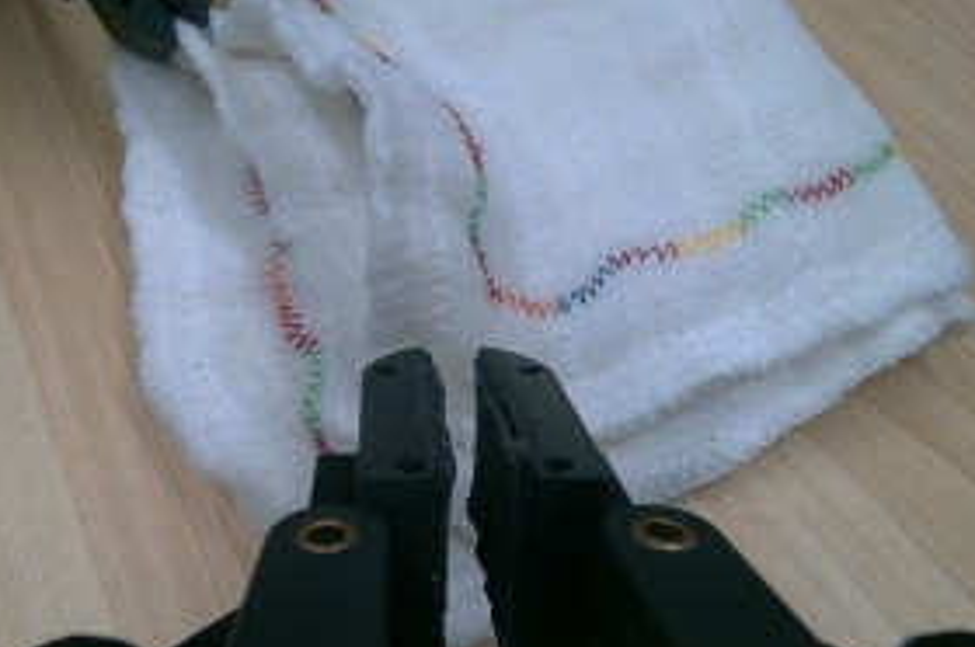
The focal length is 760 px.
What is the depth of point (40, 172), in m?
0.173
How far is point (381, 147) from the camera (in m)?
0.107
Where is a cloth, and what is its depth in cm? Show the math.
Position in the image: (527, 147)
Opposite edges: (133, 243), (926, 194)
Apparent span = √((926 − 133)² + (243 − 194)²) = 795 px
Actual span ≈ 15.9 cm
Depth = focal length × actual span / apparent span = 760 × 15.9 / 795 = 15.2 cm
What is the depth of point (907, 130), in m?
0.189
